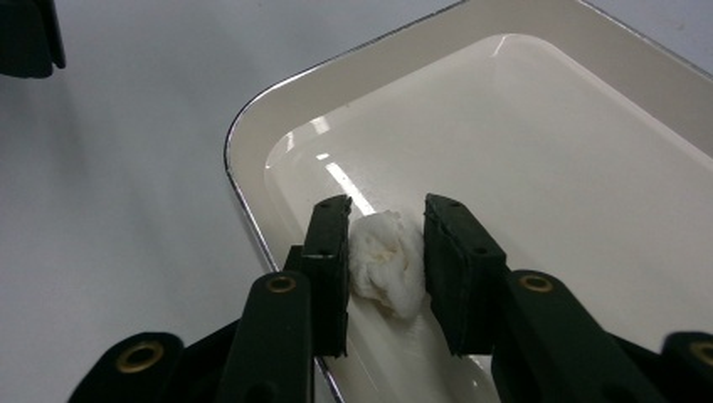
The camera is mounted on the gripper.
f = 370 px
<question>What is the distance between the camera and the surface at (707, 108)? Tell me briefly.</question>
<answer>Somewhere near 11.9 cm.</answer>
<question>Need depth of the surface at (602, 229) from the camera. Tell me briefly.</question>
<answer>Estimated at 11.2 cm.</answer>
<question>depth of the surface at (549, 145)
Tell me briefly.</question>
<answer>Looks like 12.9 cm.</answer>
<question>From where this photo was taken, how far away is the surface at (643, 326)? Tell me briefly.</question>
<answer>Approximately 9.7 cm.</answer>
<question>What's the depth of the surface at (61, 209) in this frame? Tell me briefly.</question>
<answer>Looks like 13.5 cm.</answer>
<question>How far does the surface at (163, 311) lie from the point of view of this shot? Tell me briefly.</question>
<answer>Somewhere near 11.2 cm.</answer>
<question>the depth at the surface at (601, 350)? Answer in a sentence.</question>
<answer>The surface at (601, 350) sits about 4.9 cm away.</answer>
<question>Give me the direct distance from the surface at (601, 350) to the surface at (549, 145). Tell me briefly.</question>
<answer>~9.6 cm</answer>
